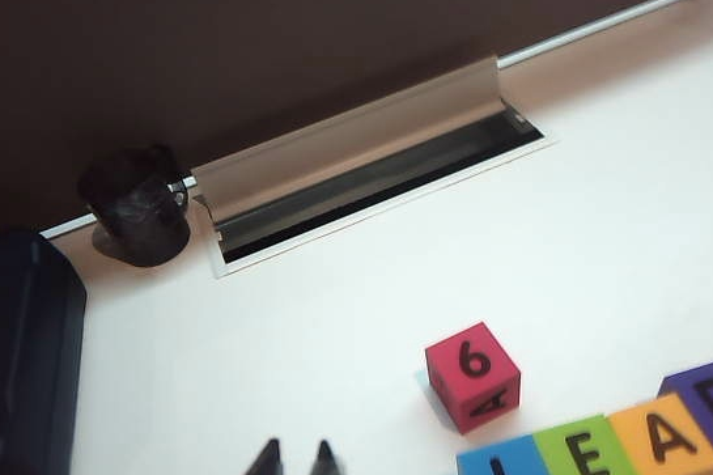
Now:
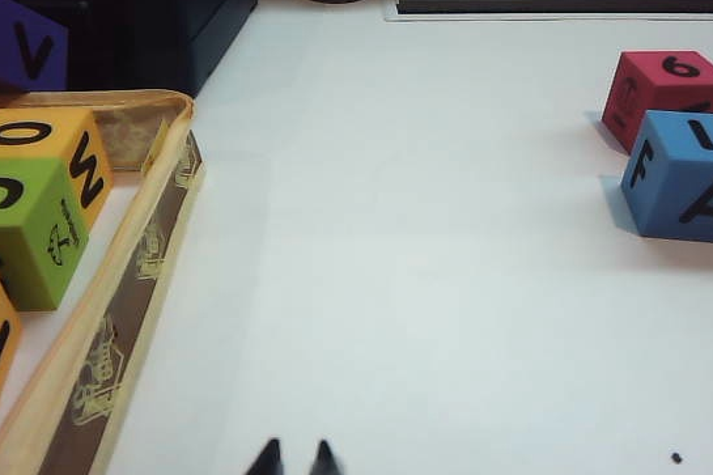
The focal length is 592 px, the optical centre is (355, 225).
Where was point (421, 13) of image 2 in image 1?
[246, 254]
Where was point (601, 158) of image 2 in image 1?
[437, 446]
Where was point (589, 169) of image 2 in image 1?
[431, 468]
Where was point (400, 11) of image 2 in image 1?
[226, 256]
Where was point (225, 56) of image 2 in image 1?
[79, 405]
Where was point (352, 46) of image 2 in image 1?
[194, 336]
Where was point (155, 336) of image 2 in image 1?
out of view
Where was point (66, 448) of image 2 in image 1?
out of view
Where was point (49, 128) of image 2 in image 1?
out of view
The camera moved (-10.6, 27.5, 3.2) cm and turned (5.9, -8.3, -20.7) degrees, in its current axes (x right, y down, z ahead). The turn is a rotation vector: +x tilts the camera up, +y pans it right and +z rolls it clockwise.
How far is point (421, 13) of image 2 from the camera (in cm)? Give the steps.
Match in image 1: (246, 254)
Lens distortion: small
With the camera's turn undone = (246, 254) rotated by (-5.9, 8.3, 20.7) degrees = (317, 288)
Disparity in y = 288 − 13 = 275 px
Pixels from centre = 288 − 225 = 63 px
Depth = (focal length × move down − pixels from centre × move ahead) ÷ disparity = (592 × 27.5 − 63 × 3.2) ÷ 275 = (16280 − 201.6) ÷ 275 = 16078.4 ÷ 275 = 58.5 cm
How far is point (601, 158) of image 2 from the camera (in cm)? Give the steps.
Match in image 1: (437, 446)
Lens distortion: small
With the camera's turn undone = (437, 446) rotated by (-5.9, 8.3, 20.7) degrees = (429, 555)
Disparity in y = 555 − 158 = 397 px
Pixels from centre = 555 − 225 = 330 px
Depth = (focal length × move down − pixels from centre × move ahead) ÷ disparity = (592 × 27.5 − 330 × 3.2) ÷ 397 = (16280 − 1056) ÷ 397 = 15224 ÷ 397 = 38.3 cm
